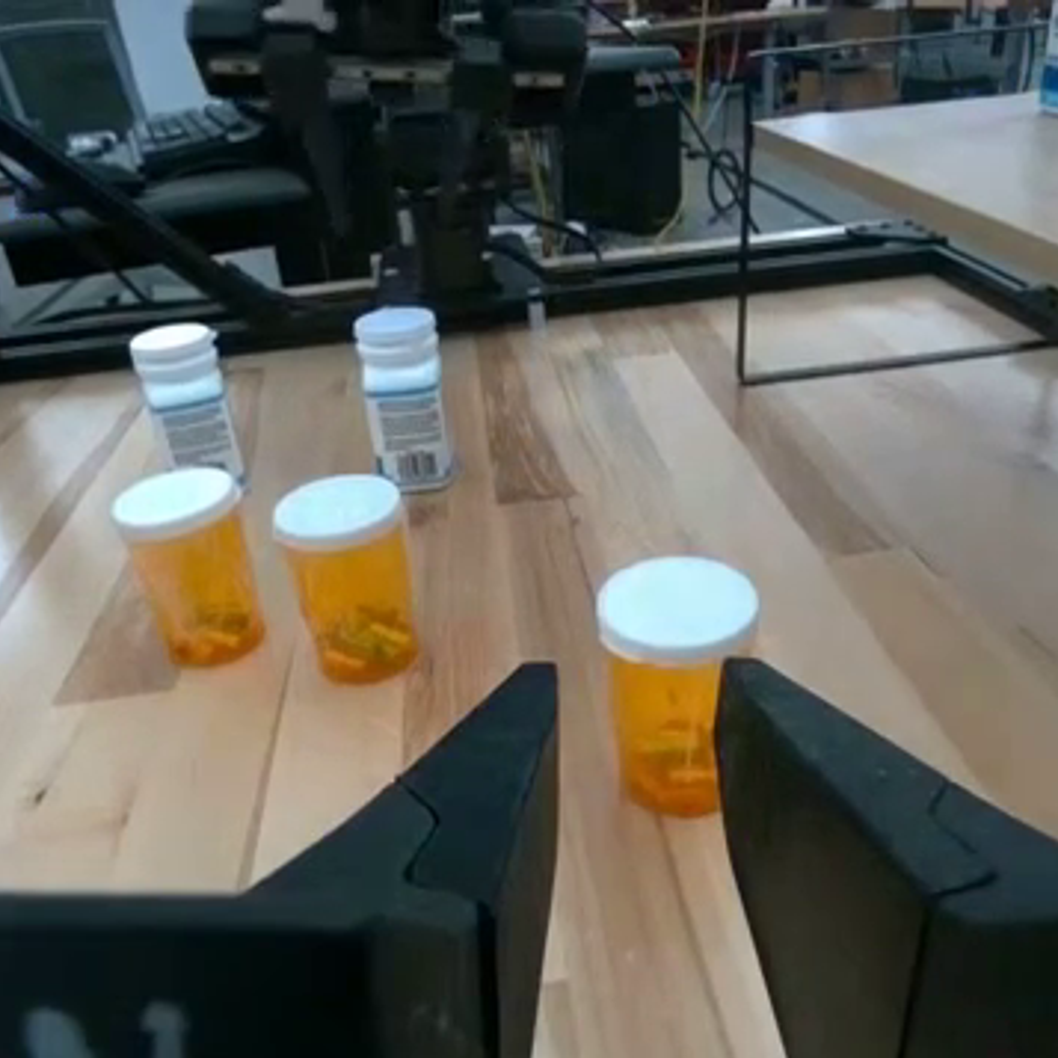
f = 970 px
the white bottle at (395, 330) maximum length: 9cm
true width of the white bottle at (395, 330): 4cm
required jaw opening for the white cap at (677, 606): 4cm
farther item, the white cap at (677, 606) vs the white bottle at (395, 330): The white bottle
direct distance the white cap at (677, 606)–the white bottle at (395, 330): 25cm
